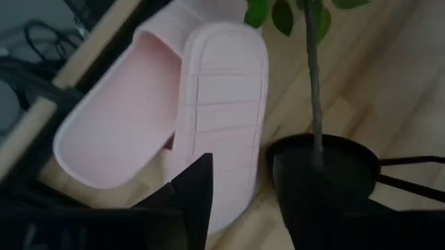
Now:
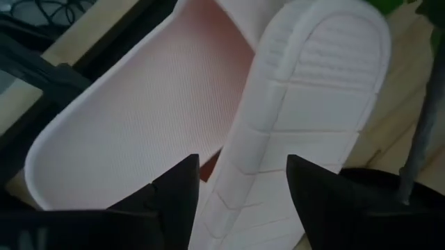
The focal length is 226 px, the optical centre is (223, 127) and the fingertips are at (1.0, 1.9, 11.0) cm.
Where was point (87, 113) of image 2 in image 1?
[89, 112]
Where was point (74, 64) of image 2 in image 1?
[75, 86]
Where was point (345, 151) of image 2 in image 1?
[259, 115]
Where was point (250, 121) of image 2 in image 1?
[183, 101]
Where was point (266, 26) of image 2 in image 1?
[184, 44]
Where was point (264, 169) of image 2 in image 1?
[201, 130]
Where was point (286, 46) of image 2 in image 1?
[191, 54]
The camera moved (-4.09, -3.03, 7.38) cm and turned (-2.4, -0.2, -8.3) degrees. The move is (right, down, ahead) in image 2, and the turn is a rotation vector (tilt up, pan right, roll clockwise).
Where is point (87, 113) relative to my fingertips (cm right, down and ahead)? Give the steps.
In image 1: (89, 112)
Lens distortion: small
Without the rotation = (89, 112) rotated by (2.4, 0.2, 8.3) degrees = (94, 83)
Parallax in y = 83 − 113 = -30 px
Pixels from centre = 83 − 127 = -44 px
Depth = (focal length × move down − pixels from centre × move ahead) ÷ parallax = (226 × (-3.03) − (-44) × 7.38) ÷ (-30) = (-684.78 − (-324.72)) ÷ (-30) = -360.06 ÷ (-30) = 12.0 cm
Right of the camera = (x − centre x) × depth ÷ focal length = (87 − 223) × 12.0 ÷ 226 = -7.2 cm
Down from the camera = (y − centre y) × depth ÷ focal length = (113 − 127) × 12.0 ÷ 226 = -0.7 cm
Offset = (right, down, depth) − fingertips = (-7.2, -0.7, 12.0) − (1.0, 1.9, 11.0) = (-8.2, -2.6, 1.0) cm
Would closing now pinch that exact spot? no
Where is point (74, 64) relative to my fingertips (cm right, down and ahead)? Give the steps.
In image 1: (75, 86)
Lens distortion: small
Without the rotation = (75, 86) rotated by (2.4, 0.2, 8.3) degrees = (83, 55)
Parallax in x = 83 − 74 = 9 px, too small to triangulate
Estimated depth ≈ 14.9 cm
Right of the camera ≈ -10.0 cm
Down from the camera ≈ -4.2 cm
Offset = (right, down, depth) − fingertips = (-10.0, -4.2, 14.9) − (1.0, 1.9, 11.0) = (-11.0, -6.1, 3.9) cm
Would closing now pinch that exact spot? no
